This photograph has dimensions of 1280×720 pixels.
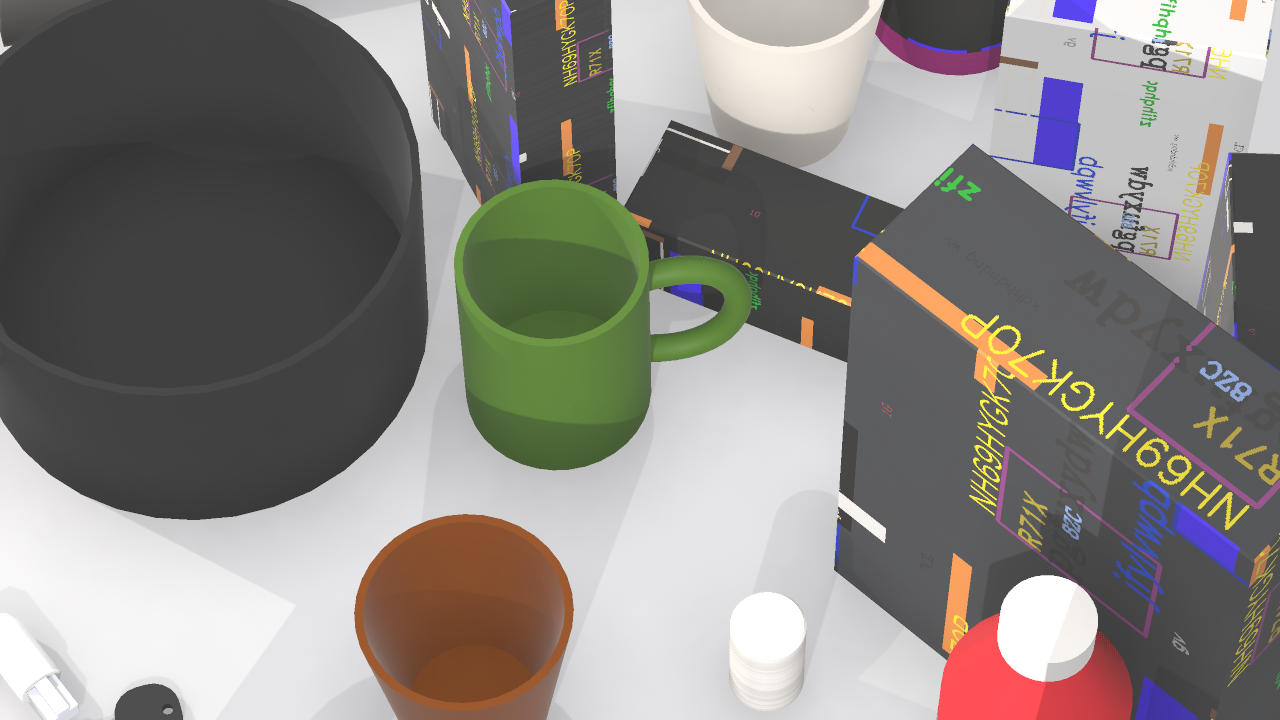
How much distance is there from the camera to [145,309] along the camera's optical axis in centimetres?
153.7

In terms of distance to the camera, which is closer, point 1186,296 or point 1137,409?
point 1137,409

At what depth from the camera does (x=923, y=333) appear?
1.300 meters

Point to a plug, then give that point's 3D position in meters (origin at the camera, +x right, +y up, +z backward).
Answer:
(32, 672), at (-0.211, -0.108, -1.453)

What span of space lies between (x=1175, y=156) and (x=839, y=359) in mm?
152

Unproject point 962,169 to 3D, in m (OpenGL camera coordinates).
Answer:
(0.101, 0.060, -1.314)

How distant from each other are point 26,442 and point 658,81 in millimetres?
279

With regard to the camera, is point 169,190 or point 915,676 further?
point 169,190

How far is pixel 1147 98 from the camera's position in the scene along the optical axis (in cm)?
142.7

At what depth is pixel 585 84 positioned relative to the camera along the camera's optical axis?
1445 millimetres

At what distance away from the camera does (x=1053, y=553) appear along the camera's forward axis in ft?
4.402

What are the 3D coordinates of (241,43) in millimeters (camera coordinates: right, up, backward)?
(-145, 115, -1523)

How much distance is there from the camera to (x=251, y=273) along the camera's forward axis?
154.4 cm

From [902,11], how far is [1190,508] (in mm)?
365

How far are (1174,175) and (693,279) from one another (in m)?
0.172

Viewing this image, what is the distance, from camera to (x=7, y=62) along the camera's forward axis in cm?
148.5

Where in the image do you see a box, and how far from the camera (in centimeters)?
[1132, 117], 143.9 centimeters

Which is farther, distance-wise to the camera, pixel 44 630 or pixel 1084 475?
pixel 44 630

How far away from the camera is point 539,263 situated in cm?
150.5
